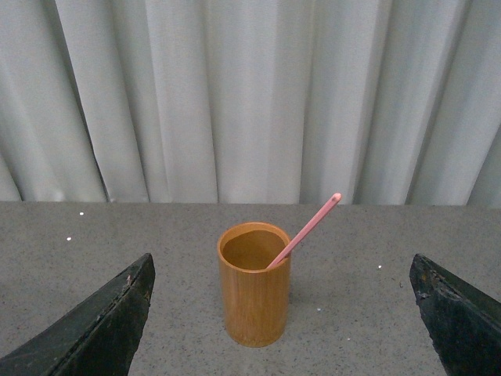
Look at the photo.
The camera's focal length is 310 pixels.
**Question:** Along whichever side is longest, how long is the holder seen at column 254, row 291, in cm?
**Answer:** 14.8

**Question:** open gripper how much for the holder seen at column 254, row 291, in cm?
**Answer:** 7.5

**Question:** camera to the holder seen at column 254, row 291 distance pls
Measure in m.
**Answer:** 0.325

